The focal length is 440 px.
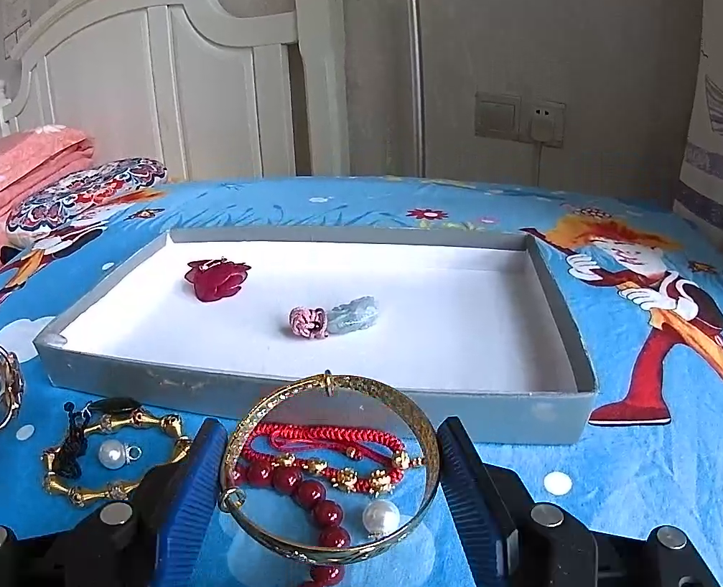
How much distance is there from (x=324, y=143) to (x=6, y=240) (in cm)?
83.9

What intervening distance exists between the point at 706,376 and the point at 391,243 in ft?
0.80

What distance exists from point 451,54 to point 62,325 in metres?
0.81

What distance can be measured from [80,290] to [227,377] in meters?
0.24

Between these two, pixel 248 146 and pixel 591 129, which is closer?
pixel 591 129

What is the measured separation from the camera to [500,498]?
3.01 inches

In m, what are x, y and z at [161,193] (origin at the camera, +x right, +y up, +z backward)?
(-0.271, 0.141, -0.555)

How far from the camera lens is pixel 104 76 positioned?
3.337ft

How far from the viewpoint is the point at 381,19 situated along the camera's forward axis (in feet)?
2.54

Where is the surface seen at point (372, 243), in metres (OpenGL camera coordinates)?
(0.009, 0.037, -0.331)

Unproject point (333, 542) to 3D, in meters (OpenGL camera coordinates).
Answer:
(-0.009, -0.087, -0.138)

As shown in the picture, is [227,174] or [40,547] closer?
[40,547]

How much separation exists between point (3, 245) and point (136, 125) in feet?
1.60

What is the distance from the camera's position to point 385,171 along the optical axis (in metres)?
0.93

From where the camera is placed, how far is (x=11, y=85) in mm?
1275

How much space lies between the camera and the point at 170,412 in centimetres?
20.6

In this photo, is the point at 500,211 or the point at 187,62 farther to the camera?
the point at 187,62

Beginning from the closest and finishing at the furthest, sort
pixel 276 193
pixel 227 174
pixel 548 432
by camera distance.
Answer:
pixel 548 432, pixel 276 193, pixel 227 174

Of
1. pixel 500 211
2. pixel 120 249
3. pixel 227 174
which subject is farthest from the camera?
pixel 227 174

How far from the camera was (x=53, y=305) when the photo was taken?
0.31m

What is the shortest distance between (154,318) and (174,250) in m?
0.09

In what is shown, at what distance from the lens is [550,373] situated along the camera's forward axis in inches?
8.60

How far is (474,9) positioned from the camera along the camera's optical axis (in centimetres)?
70.4
